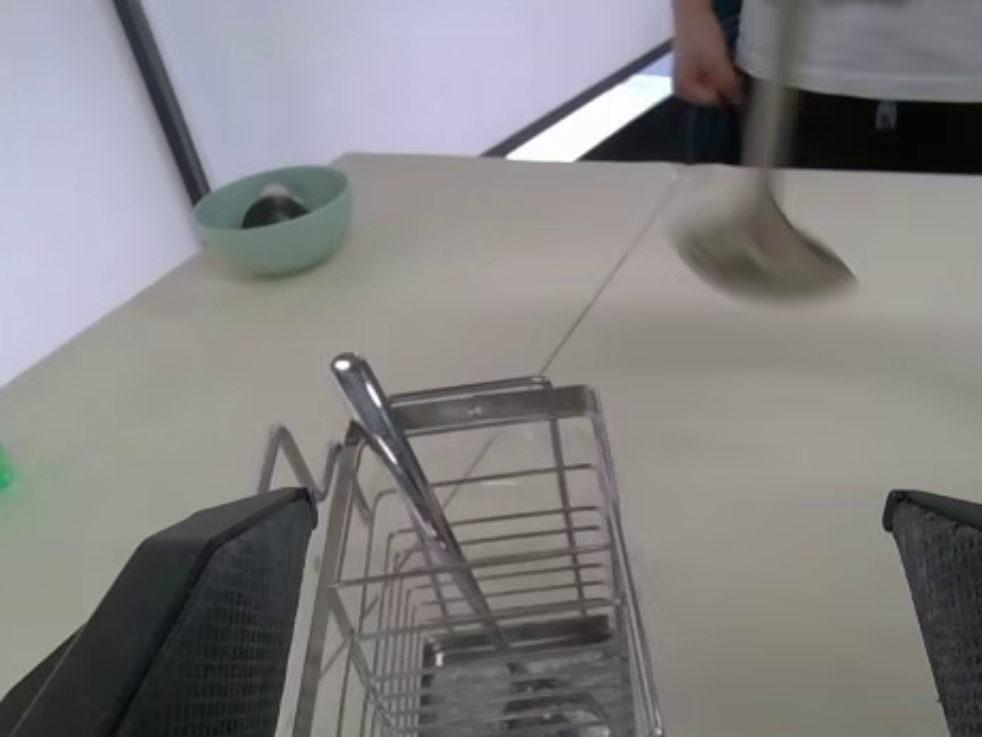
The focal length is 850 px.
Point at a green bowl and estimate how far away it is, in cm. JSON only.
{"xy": [284, 255], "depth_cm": 68.2}
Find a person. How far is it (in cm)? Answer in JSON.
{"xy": [910, 50], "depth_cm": 83.8}
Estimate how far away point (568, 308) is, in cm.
58.5
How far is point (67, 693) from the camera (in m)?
0.060
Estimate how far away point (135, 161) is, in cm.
92.4
